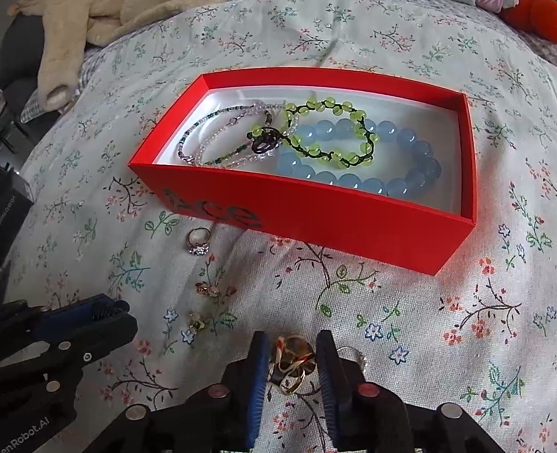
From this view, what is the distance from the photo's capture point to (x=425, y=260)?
0.390 feet

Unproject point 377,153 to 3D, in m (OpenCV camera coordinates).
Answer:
(0.049, -0.038, 0.129)

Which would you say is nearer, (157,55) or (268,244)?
(268,244)

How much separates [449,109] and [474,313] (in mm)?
117

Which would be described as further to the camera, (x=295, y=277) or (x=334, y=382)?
(x=295, y=277)

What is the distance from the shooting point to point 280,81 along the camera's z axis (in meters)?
0.17

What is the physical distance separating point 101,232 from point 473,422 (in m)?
0.26

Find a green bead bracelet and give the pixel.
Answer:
(332, 134)

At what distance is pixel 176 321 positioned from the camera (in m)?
0.15

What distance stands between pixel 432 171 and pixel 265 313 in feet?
0.36

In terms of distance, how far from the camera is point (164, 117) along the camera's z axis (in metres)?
0.16

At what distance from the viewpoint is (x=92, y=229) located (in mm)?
202

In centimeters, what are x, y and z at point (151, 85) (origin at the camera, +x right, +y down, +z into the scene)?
(-17.7, -20.4, 32.1)

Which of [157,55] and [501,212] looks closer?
[501,212]

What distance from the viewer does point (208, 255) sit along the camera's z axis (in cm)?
17.1

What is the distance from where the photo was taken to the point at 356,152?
0.13 m

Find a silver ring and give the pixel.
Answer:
(350, 353)

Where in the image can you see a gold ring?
(289,368)

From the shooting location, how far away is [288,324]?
133mm

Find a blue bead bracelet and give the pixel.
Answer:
[381,147]

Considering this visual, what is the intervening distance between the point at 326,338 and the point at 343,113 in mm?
114

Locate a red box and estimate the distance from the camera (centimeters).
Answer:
[315,223], 13.1 centimeters
